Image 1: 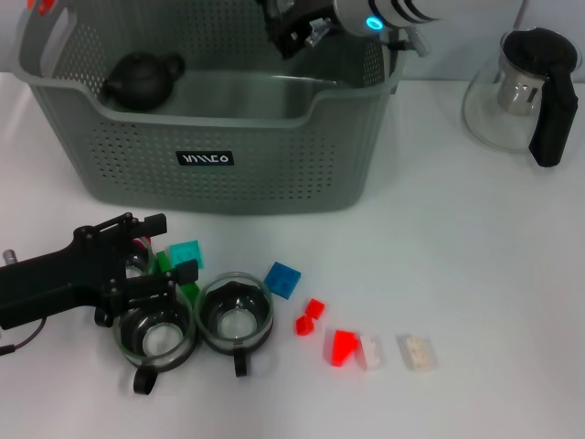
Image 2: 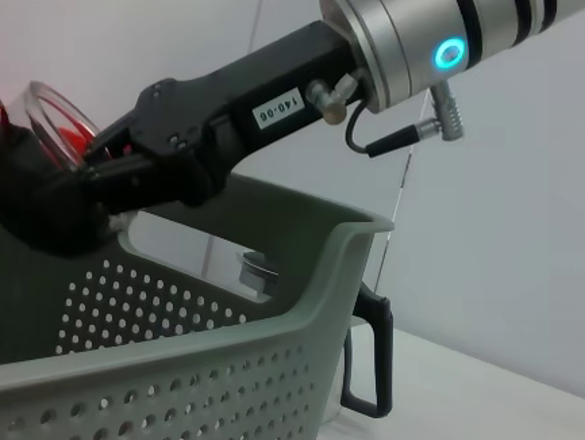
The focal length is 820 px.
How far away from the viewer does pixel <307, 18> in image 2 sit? 71.0cm.
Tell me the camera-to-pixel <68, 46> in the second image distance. 51.2cm.
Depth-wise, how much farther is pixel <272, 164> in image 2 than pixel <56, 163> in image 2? 36.9cm.
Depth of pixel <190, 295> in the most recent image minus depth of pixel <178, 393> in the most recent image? 20.1cm.
